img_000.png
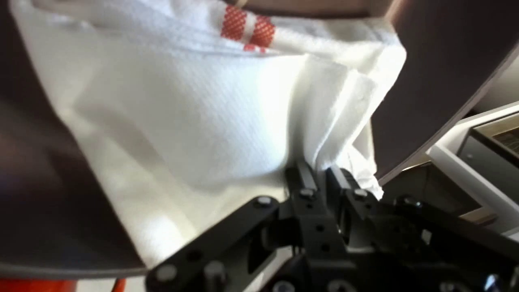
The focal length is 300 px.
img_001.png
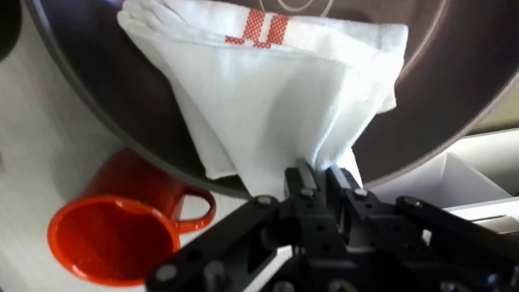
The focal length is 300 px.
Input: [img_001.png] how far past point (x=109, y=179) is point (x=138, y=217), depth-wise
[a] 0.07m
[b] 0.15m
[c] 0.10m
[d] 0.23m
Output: a
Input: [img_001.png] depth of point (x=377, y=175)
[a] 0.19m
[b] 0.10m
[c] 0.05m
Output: a
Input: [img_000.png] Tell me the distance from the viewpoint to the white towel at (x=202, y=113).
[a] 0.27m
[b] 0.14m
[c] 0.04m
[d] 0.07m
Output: b
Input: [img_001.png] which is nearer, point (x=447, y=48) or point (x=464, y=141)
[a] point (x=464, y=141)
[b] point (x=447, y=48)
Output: b
